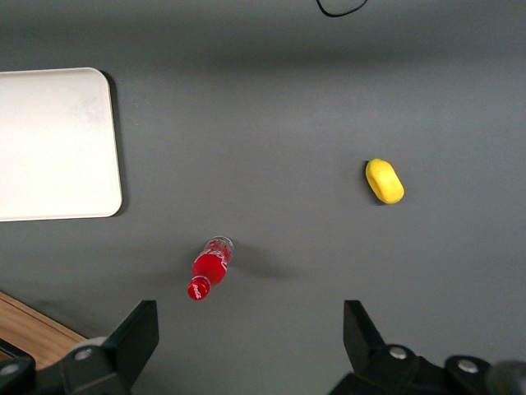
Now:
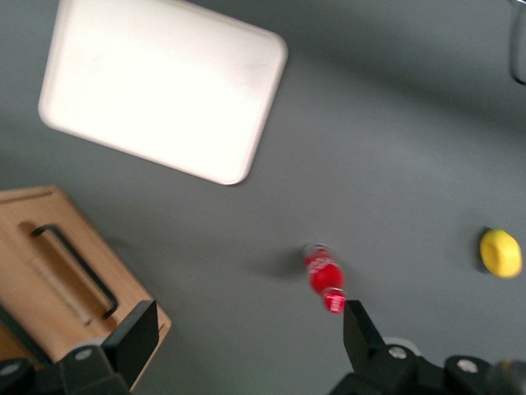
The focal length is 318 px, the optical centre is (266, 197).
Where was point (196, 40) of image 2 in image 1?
[30, 100]
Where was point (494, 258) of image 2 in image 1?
[378, 189]
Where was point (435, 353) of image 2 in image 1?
[372, 297]
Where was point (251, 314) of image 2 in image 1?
[185, 324]
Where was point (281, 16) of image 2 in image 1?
[92, 47]
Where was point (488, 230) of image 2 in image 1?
[367, 163]
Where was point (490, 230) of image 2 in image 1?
[368, 162]
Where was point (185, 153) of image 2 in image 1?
[64, 202]
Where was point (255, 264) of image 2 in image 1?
[168, 277]
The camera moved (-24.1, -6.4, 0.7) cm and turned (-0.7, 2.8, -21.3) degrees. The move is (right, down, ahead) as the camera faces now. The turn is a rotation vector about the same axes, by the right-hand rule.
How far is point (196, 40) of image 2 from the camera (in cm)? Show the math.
Match in image 1: (30, 100)
Lens distortion: small
Without the rotation = (30, 100) rotated by (0.7, -2.8, 21.3) degrees = (59, 7)
Shift in x = 59 - 196 = -137 px
Pixels from centre = 59 - 266 = -207 px
Depth = (focal length * move right - pixels from centre * move ahead) / shift = (318 * (-24.1) - (-207) * 0.7) / (-137) = (-7663.8 - (-144.9)) / (-137) = -7518.9 / (-137) = 54.9 cm
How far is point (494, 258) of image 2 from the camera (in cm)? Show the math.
Match in image 1: (378, 189)
Lens distortion: small
Without the rotation = (378, 189) rotated by (0.7, -2.8, 21.3) degrees = (357, 223)
Shift in x = 357 - 494 = -137 px
Pixels from centre = 357 - 266 = 91 px
Depth = (focal length * move right - pixels from centre * move ahead) / shift = (318 * (-24.1) - 91 * 0.7) / (-137) = (-7663.8 - 63.7) / (-137) = -7727.5 / (-137) = 56.4 cm
